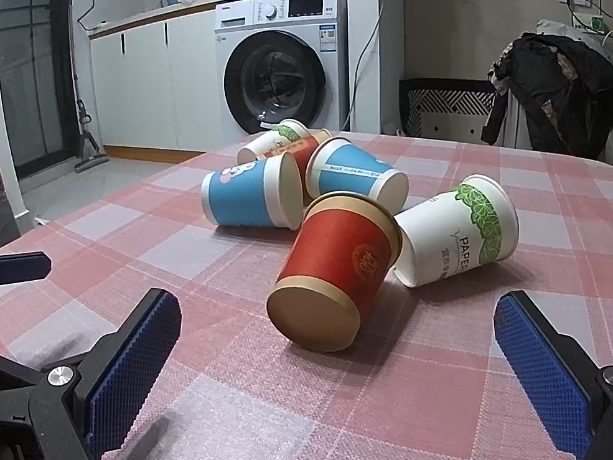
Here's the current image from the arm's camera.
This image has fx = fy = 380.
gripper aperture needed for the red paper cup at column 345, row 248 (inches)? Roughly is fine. About 2 inches.
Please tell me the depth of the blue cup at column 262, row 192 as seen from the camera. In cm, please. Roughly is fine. It's roughly 33 centimeters from the lens.
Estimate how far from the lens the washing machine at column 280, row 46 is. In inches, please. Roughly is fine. It's roughly 59 inches from the lens.
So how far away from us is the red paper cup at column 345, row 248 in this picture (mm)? About 218 millimeters.
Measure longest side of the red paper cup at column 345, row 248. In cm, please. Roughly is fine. Roughly 10 centimeters at its longest.
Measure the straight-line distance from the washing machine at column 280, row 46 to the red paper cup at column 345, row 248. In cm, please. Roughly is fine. roughly 144 centimeters
